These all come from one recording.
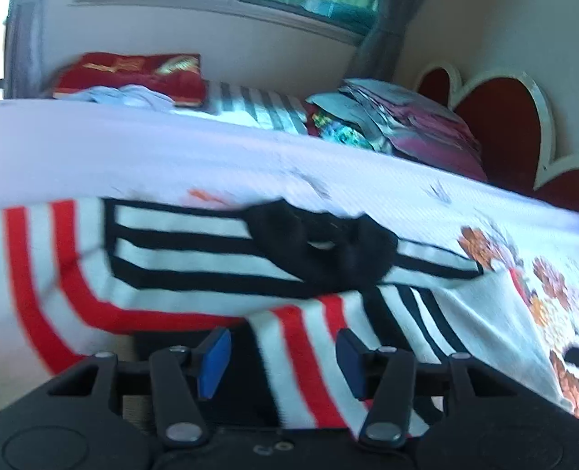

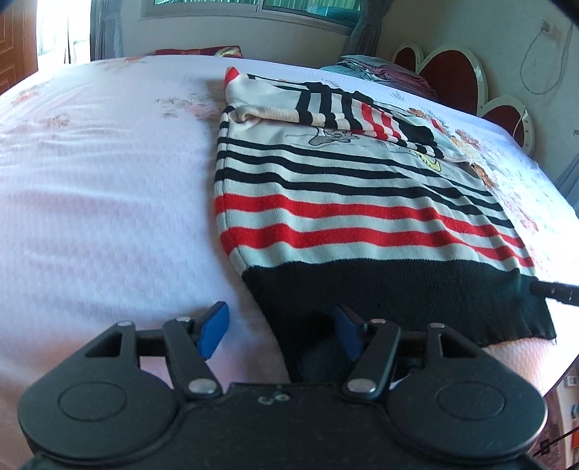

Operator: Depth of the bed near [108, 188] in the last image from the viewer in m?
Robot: 0.191 m
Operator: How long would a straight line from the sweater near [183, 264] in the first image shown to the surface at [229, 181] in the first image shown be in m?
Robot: 0.131 m
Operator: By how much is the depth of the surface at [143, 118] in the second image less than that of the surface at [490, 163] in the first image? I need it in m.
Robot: 0.985 m
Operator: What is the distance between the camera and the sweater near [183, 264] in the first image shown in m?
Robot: 0.233 m
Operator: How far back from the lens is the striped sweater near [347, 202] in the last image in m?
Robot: 0.241 m
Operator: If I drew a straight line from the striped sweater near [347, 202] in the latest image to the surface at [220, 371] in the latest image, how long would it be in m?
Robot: 0.180 m
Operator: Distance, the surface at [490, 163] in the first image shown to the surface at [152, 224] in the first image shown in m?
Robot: 1.463 m
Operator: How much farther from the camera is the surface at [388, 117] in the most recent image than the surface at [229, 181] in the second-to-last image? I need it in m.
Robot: 0.070 m
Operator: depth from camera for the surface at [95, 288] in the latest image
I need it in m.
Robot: 0.136 m
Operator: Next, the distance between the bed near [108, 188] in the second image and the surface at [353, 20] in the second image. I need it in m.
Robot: 2.371 m
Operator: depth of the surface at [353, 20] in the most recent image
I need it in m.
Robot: 1.564 m
